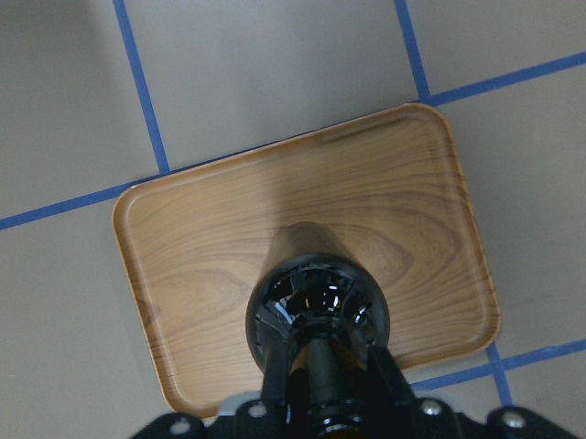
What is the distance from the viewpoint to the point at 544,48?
1.187 feet

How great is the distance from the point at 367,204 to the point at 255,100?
0.137 meters

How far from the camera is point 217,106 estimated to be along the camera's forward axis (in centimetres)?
38.2

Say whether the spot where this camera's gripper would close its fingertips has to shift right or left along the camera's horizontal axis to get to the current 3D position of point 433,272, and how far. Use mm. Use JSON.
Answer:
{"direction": "right", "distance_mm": 108}

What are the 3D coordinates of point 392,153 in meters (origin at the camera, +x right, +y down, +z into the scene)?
(0.083, -0.057, 0.370)

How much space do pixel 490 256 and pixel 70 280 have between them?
38.6cm

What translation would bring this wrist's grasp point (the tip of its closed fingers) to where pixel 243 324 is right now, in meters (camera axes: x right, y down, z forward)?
(-0.061, 0.038, 0.227)

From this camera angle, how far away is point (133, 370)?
0.398m

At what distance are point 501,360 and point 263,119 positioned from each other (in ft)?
0.993

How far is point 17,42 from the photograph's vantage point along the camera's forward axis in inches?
15.40

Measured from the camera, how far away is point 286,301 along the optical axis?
20.9cm

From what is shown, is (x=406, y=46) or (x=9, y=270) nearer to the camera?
(x=406, y=46)

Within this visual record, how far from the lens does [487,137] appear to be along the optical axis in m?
0.368

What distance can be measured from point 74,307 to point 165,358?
0.099m

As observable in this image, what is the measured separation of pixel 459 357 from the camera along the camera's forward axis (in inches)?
14.60

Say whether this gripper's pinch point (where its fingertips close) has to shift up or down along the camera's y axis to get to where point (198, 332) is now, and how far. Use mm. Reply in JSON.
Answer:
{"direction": "down", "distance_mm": 47}

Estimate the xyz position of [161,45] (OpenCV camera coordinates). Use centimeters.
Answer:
(-12.3, -15.7, 38.3)

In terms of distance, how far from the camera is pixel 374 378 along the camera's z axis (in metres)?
0.144

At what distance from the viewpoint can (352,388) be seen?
0.138 m

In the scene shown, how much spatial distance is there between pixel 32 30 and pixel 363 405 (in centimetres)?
43.8

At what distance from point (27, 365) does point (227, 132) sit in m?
0.296

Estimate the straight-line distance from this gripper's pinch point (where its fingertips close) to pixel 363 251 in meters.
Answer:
0.223

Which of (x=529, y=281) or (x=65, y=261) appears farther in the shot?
(x=65, y=261)

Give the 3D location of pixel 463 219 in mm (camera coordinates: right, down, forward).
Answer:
(145, 1, 369)
